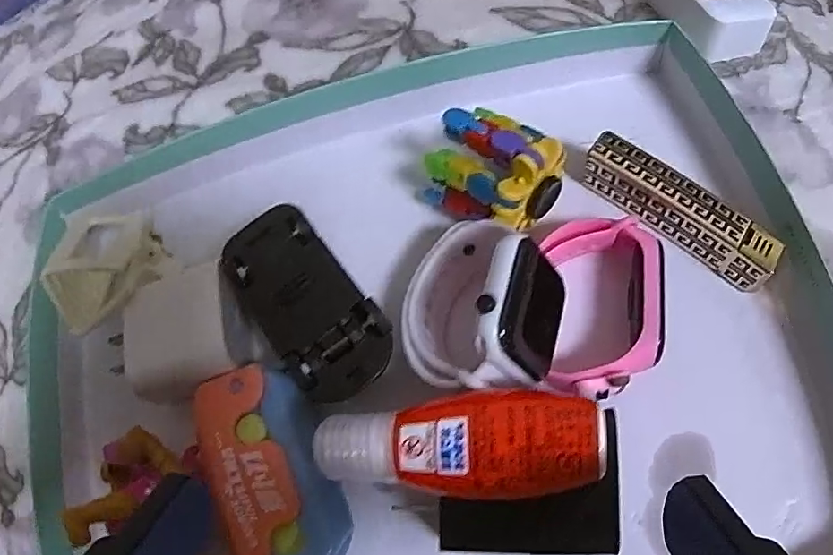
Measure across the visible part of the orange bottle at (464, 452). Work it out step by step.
Actual span ≈ 2.6 cm
Opposite edges: (464, 393), (464, 498)
Apparent span = 498 − 393 = 105 px
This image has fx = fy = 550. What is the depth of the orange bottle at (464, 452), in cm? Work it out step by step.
Depth = focal length × actual span ÷ apparent span = 550 × 2.6 ÷ 105 = 13.6 cm
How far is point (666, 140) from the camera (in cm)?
20.8
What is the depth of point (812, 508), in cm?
15.4
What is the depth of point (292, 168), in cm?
22.1
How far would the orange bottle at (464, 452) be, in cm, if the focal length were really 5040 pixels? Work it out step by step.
Depth = focal length × actual span ÷ apparent span = 5040 × 2.6 ÷ 105 = 124.8 cm
